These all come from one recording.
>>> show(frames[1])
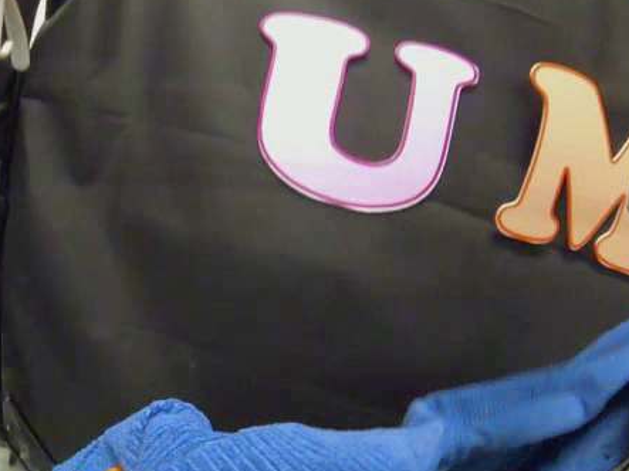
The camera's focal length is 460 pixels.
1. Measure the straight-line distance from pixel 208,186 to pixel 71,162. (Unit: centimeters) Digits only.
20.9
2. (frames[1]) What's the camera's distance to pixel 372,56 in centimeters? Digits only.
61.5
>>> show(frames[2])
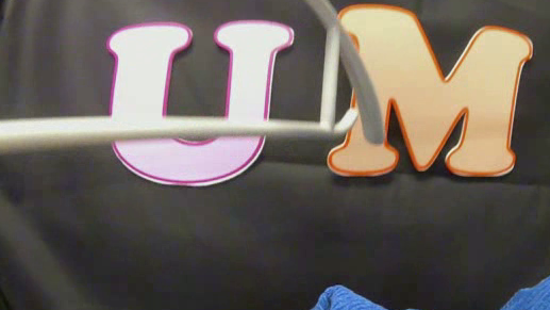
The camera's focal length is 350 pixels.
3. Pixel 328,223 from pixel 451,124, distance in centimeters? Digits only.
26.6
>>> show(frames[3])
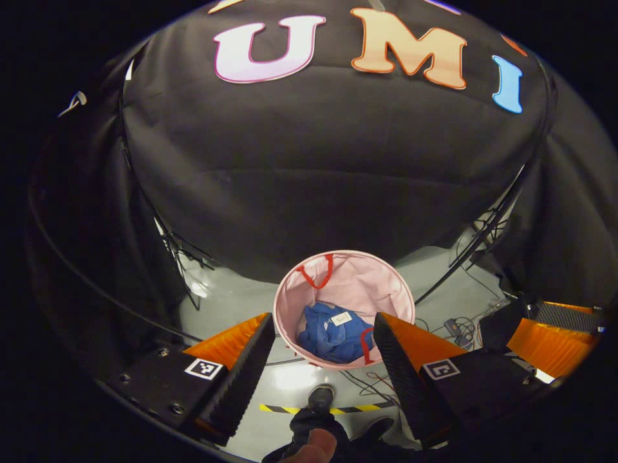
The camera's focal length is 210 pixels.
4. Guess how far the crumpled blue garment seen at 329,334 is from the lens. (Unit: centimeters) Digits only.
62.3
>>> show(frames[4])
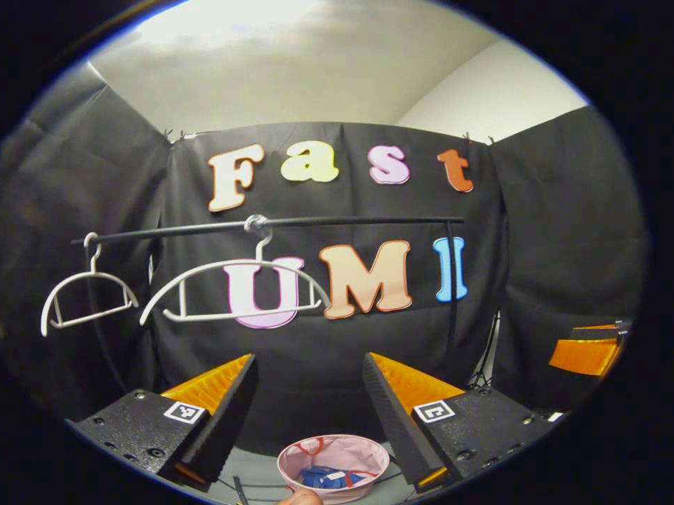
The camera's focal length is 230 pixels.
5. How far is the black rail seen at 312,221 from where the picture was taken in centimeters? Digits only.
39.1
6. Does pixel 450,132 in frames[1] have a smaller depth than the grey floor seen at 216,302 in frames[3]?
Yes
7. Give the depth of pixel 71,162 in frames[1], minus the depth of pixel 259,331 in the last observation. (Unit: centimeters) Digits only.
-14.2
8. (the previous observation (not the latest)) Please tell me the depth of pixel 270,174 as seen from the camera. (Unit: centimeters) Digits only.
58.7
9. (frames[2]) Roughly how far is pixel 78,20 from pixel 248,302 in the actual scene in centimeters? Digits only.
68.0
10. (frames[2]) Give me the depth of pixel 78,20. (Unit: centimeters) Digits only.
52.9
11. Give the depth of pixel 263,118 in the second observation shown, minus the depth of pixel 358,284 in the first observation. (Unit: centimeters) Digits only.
-13.6
